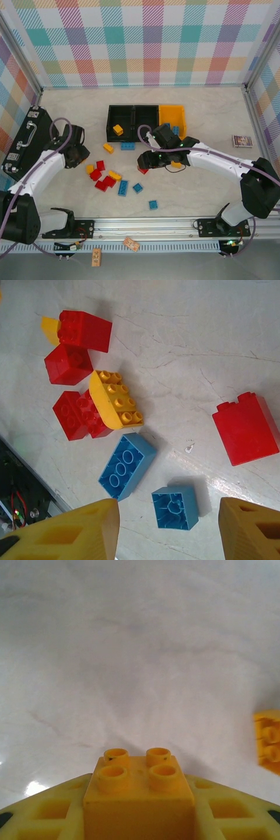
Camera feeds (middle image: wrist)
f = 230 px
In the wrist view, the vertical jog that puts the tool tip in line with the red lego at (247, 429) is 0.003 m up.
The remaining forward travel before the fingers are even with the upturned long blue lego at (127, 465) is 0.115 m.
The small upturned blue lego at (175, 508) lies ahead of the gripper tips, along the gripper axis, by 0.085 m.
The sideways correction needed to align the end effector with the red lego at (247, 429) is 0.052 m to the right.
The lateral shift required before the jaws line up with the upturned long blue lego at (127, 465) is 0.037 m to the left.
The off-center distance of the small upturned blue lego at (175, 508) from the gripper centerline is 0.008 m to the right.
